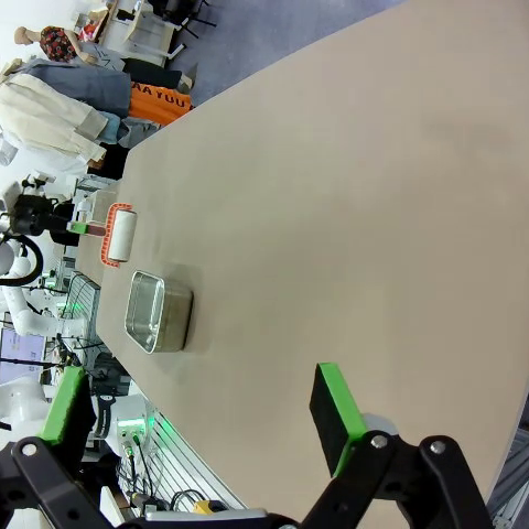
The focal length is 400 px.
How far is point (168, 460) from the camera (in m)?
0.964
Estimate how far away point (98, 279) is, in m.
2.171
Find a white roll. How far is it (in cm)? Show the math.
Position in the image: (125, 220)
Edge pixels: (117, 260), (127, 210)
Size in pixels = sqrt((127 - 117)^2 + (260 - 210)^2) = 51 px
True size ≈ 10.4 cm
Depth = focal length * true size / size in pixels = 400 * 10.4 / 51 = 81.6 cm
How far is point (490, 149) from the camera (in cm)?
24.5
